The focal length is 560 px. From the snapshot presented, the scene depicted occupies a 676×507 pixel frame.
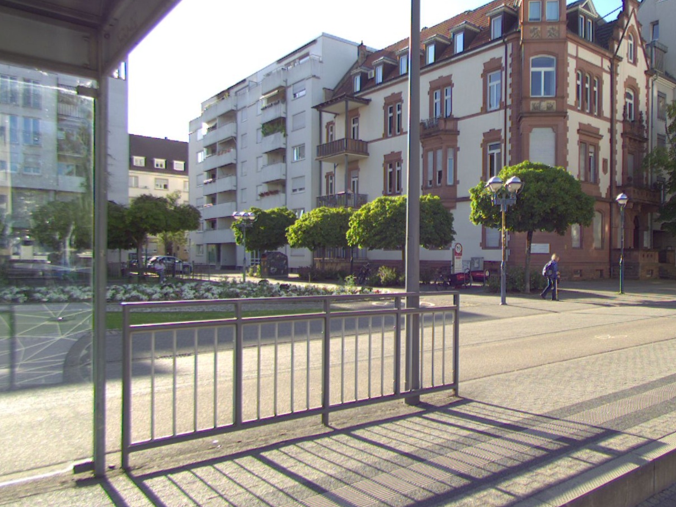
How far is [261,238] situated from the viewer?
4095 cm

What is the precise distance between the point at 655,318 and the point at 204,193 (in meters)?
61.5

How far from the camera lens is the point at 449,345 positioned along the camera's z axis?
8339 millimetres

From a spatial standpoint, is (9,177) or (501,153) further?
(9,177)

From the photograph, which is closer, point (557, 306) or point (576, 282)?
point (557, 306)

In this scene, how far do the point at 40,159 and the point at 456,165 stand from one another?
3296cm

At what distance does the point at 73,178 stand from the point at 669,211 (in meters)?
44.9

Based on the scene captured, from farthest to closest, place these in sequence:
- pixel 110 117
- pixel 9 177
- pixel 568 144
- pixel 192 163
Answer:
1. pixel 192 163
2. pixel 9 177
3. pixel 568 144
4. pixel 110 117

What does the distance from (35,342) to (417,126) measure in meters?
7.92

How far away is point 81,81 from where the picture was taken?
3.35m

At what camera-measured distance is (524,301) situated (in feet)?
55.4

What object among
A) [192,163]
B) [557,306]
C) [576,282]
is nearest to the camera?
[557,306]

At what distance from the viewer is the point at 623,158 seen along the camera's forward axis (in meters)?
32.9

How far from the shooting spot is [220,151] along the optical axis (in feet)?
207

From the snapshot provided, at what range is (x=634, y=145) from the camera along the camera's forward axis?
3374 centimetres

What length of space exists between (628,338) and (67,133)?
2073 inches

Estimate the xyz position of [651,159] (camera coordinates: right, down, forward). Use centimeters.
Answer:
(1904, -554, 3184)

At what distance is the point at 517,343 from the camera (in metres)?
8.16

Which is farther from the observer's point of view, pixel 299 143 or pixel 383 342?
pixel 299 143

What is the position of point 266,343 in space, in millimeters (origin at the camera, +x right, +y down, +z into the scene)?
(-1241, 1543, 10078)

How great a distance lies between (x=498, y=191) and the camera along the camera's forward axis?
16.7 meters

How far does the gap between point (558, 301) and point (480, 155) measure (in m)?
17.0

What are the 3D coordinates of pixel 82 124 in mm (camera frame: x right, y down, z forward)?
(-20564, -10124, 48333)
